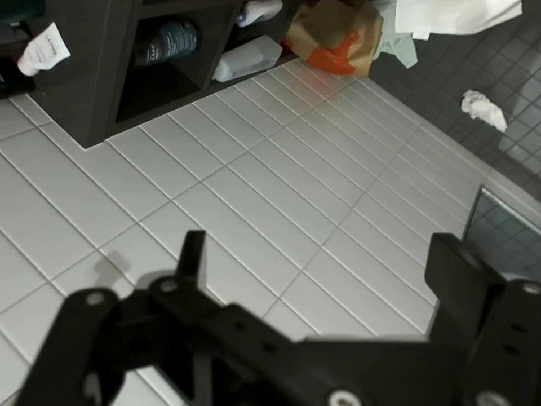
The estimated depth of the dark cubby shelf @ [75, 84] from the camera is 60 centimetres.
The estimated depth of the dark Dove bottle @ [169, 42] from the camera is 73 centimetres.
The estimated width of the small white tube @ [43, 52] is 5 centimetres.
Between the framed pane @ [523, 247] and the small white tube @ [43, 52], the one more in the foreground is the small white tube.
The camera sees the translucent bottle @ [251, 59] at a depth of 93 centimetres.
